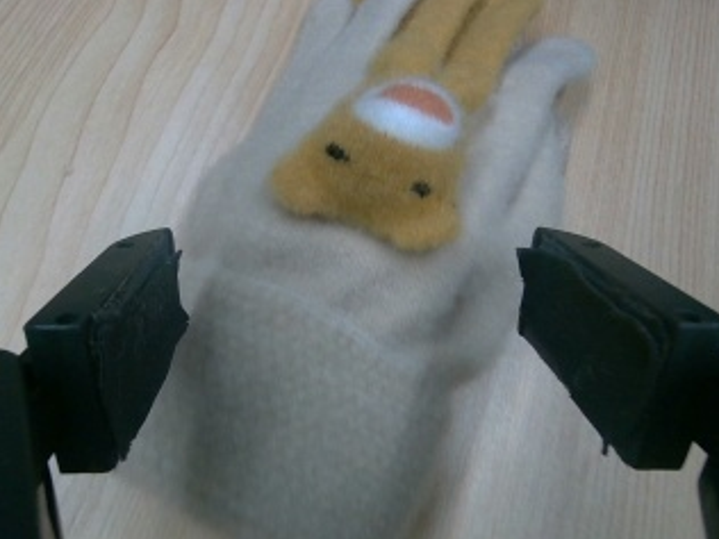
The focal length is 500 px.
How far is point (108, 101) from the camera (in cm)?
17.8
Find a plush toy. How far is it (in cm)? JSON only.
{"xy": [374, 194], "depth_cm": 11.6}
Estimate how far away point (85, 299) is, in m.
0.075
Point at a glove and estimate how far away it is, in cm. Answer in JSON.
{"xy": [346, 324], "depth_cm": 11.0}
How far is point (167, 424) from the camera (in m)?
0.105
